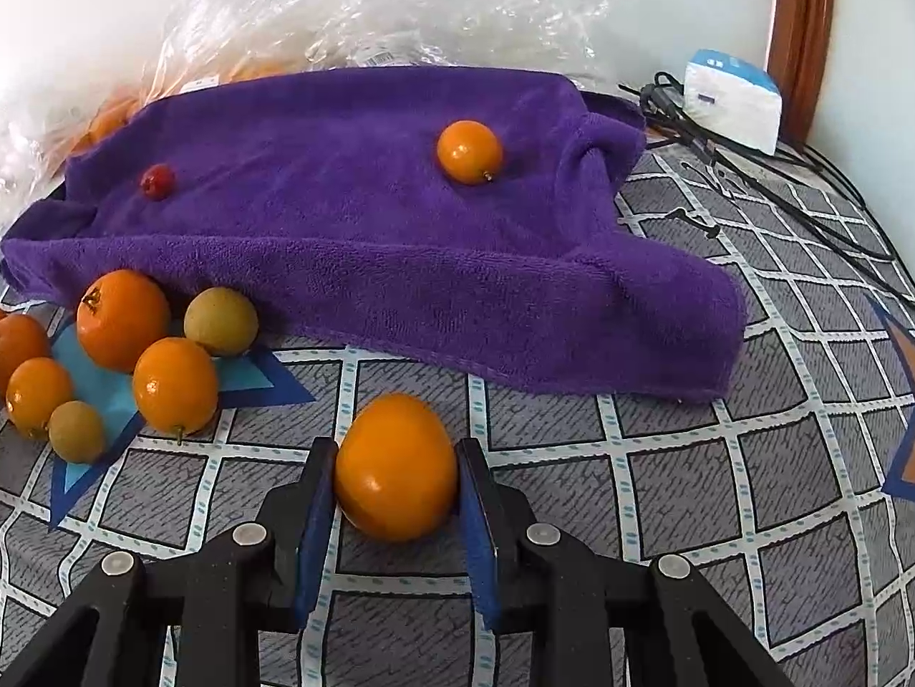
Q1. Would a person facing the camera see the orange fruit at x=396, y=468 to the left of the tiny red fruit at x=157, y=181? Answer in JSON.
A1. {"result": "yes"}

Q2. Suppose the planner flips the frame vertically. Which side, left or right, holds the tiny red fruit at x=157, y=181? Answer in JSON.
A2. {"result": "left"}

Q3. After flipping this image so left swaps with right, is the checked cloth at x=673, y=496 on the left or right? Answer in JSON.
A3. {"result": "left"}

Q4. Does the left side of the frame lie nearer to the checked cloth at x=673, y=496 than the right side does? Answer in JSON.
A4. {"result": "no"}

